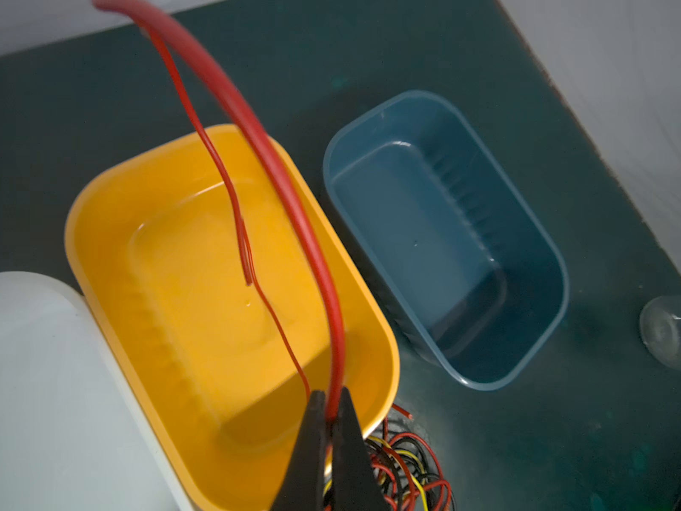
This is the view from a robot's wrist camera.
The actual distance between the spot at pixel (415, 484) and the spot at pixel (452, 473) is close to 2.7 in.
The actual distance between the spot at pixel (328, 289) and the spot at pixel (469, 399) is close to 12.0 in.
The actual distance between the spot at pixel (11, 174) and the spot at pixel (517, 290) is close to 19.3 in.
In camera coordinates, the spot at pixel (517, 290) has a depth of 12.6 in.
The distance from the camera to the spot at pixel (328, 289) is 2.6 in.
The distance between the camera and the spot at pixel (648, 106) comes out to 16.2 in.
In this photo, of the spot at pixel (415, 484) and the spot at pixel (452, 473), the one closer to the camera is the spot at pixel (415, 484).
